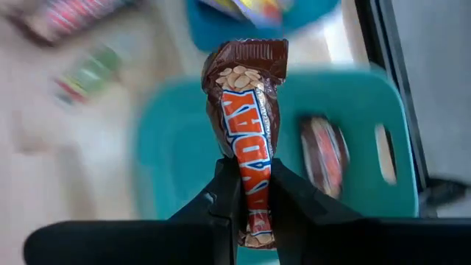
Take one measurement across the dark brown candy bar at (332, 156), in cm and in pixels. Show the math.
Physical span ~ 4.2 cm
Edges: (305, 160), (348, 154)
Span in the image = sqrt((348 - 305)**2 + (160 - 154)**2) = 43 px
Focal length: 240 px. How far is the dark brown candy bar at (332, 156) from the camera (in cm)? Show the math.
Distance = focal length * physical span / span in the image = 240 * 4.2 / 43 = 23.4 cm
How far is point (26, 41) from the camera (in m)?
0.20
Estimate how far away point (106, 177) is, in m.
0.20
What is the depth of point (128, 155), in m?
0.21
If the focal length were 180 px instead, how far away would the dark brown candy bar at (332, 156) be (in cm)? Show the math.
Distance = focal length * physical span / span in the image = 180 * 4.2 / 43 = 17.6 cm
